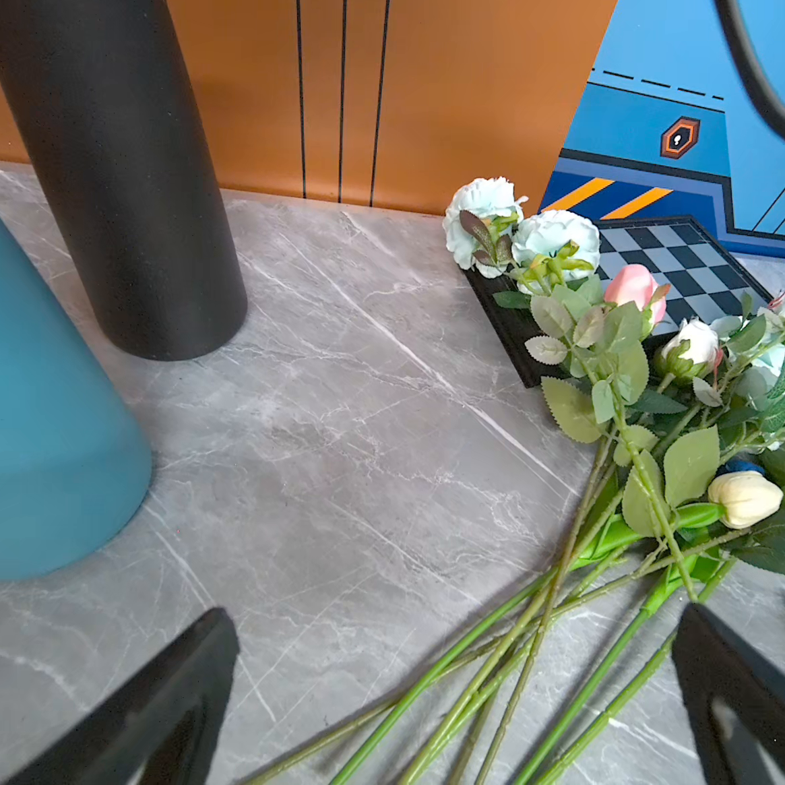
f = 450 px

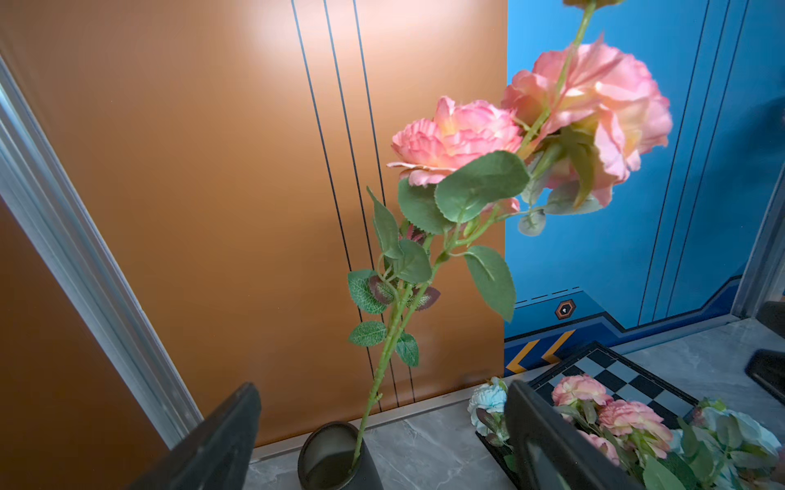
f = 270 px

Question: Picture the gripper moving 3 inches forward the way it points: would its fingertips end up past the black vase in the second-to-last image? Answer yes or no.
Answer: No

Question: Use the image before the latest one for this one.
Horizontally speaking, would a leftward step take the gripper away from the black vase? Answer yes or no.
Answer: No

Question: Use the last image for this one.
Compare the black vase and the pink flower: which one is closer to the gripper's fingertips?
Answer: The pink flower

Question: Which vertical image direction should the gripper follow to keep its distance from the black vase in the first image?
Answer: Down

